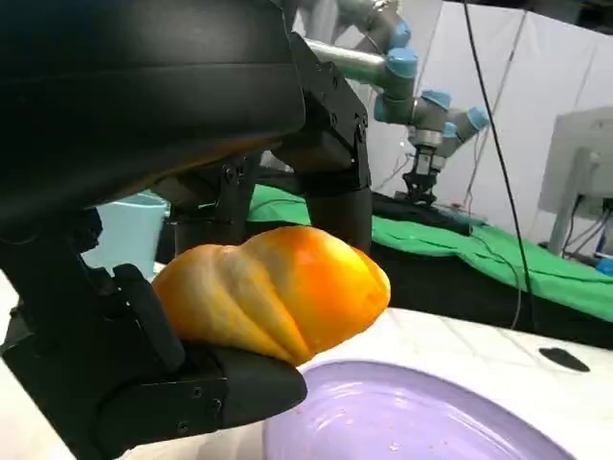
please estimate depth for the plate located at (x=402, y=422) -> Roughly 26.5 cm.
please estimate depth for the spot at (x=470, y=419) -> Roughly 27.5 cm.
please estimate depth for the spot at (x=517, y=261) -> Roughly 62.0 cm.
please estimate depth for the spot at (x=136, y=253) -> Roughly 35.7 cm.
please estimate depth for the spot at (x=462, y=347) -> Roughly 45.4 cm.
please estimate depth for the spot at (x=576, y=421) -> Roughly 33.6 cm.
